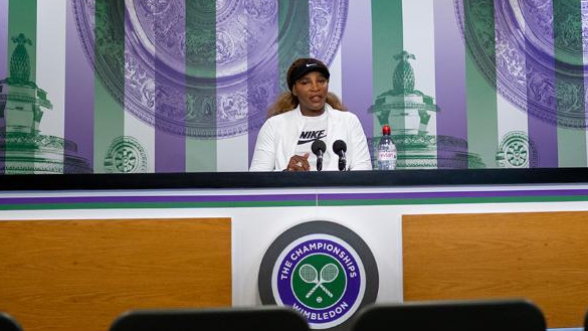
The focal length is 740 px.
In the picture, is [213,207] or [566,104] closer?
[213,207]

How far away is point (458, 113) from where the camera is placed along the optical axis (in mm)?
6374

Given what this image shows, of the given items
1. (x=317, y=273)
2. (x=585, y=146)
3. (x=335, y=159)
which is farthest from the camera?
(x=585, y=146)

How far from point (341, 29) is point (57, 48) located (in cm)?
235

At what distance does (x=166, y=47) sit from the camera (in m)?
6.43

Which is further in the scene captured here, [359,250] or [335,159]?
[335,159]

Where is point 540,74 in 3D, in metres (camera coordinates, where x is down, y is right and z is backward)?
(-0.77, 2.10, -6.18)

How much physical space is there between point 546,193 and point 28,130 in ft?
13.3

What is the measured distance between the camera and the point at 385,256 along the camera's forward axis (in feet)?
11.3

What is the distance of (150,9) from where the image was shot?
641cm

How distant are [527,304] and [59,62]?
17.2 feet

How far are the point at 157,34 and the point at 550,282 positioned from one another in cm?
419

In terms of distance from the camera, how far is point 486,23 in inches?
248

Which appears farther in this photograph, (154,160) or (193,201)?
(154,160)

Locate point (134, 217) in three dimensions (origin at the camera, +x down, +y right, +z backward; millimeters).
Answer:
(236, -721, -3458)

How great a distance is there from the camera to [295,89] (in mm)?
4872

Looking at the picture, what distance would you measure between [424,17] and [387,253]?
138 inches

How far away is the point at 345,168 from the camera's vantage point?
160 inches

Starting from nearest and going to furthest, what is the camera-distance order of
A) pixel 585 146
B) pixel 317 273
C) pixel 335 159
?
pixel 317 273
pixel 335 159
pixel 585 146

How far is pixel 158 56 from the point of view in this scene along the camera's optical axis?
21.0ft

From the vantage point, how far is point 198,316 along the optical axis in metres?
1.53

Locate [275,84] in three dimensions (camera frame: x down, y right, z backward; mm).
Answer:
(-713, -155, -6521)

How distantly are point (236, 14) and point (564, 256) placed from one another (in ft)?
13.1
